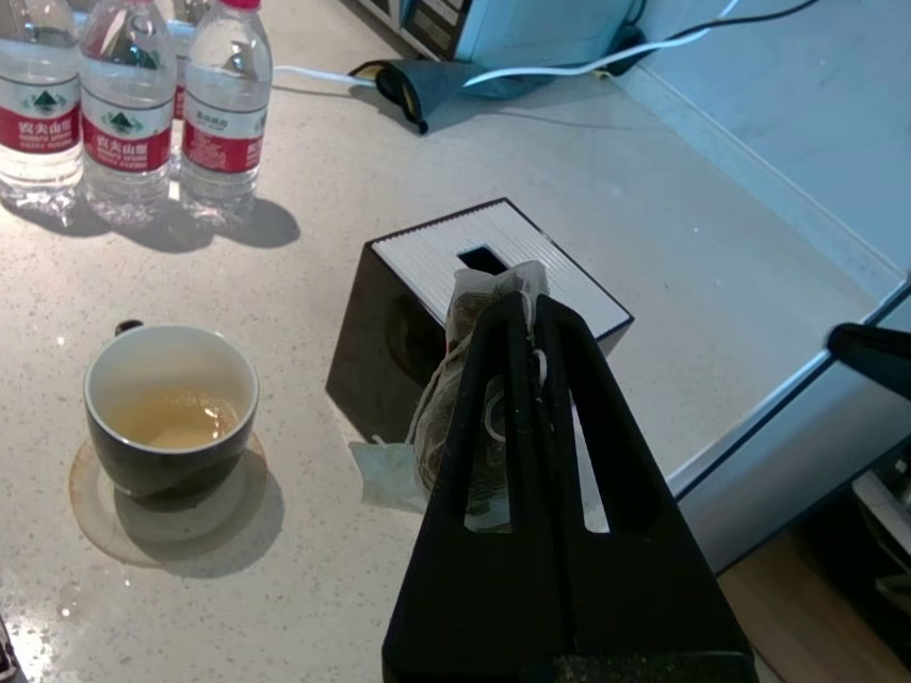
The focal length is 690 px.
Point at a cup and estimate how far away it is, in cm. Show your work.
Location: (158, 356)
Edges: (171, 324), (171, 497)
Size in pixels = 497 - 324 = 173 px
True size ≈ 10.2 cm
Distance = focal length × true size / size in pixels = 690 × 10.2 / 173 = 40.7 cm
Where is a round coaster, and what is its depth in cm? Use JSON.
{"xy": [149, 532], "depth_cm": 42.9}
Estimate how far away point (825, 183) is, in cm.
90.6
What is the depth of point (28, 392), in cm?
45.9
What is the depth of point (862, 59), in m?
0.830
